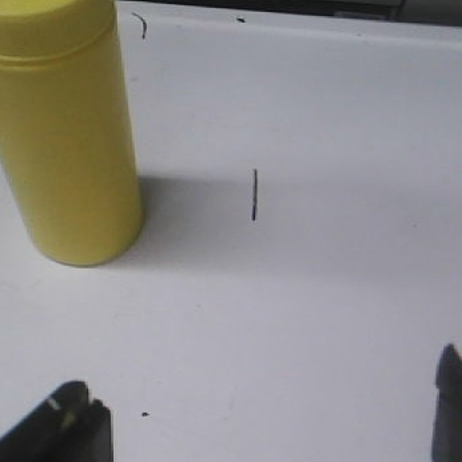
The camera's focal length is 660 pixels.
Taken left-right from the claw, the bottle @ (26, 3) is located eighty-one millimetres to the left.
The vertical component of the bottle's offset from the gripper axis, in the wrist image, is sixty-nine millimetres up.
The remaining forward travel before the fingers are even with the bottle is one hundred thirty-nine millimetres.
